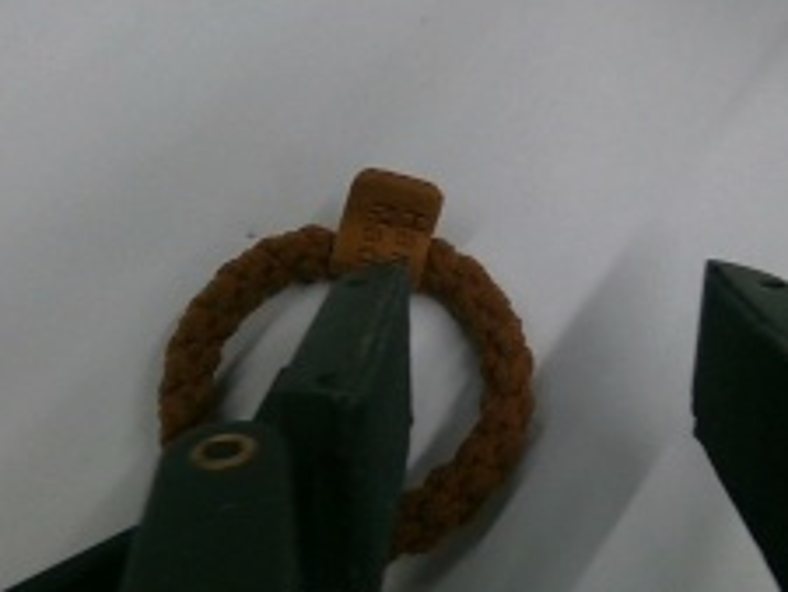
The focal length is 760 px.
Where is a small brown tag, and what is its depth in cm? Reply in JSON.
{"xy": [394, 201], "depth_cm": 11.7}
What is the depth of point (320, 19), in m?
0.141
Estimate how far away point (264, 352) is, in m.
0.120
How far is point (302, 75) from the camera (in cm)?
13.7
